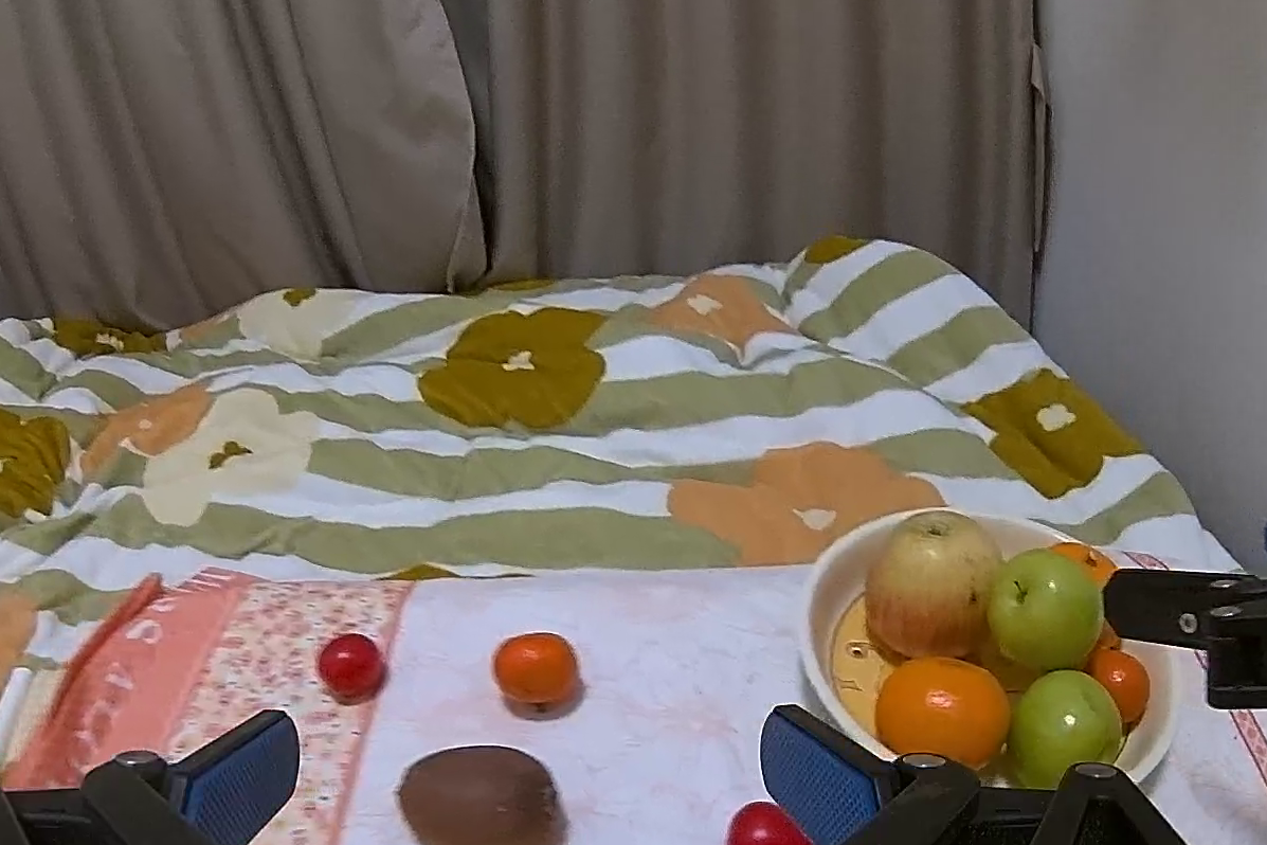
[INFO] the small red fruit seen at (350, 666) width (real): 0.032 m
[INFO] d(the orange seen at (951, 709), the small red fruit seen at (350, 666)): 0.271 m
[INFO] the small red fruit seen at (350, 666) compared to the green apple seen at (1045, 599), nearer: the green apple
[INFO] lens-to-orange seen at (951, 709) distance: 0.269 m
